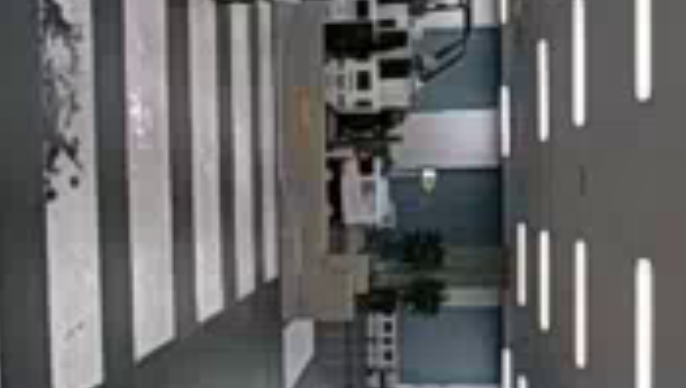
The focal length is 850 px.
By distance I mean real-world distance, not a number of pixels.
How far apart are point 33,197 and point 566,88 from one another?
25.707ft

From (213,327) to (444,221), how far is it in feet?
26.927

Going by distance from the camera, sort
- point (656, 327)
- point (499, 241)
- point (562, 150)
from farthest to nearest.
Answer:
point (499, 241), point (562, 150), point (656, 327)

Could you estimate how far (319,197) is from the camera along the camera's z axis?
7.863m

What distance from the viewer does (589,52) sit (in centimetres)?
821.0

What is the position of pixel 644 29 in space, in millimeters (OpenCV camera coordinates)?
(2093, -1150, 6324)

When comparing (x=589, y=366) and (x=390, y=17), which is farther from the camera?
(x=390, y=17)

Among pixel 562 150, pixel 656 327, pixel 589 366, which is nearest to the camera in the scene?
pixel 656 327

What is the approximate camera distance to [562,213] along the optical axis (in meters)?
9.561

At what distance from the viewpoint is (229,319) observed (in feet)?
15.475

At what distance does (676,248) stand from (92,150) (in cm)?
411.4

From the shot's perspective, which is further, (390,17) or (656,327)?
(390,17)

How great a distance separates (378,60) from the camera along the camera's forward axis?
933.0cm

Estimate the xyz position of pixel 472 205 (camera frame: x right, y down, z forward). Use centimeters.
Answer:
(176.9, 17.8, 1224.5)

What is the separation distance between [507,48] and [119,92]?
927.0cm

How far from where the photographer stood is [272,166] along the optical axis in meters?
6.320

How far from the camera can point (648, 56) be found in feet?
20.470

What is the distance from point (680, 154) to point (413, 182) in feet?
22.590

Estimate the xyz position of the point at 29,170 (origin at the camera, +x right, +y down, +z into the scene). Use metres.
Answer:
(-0.868, -0.066, 2.279)

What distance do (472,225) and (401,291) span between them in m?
1.369

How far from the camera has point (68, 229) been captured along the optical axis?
2.534 metres

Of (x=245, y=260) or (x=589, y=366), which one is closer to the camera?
(x=245, y=260)

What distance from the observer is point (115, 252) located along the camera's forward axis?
9.682 feet
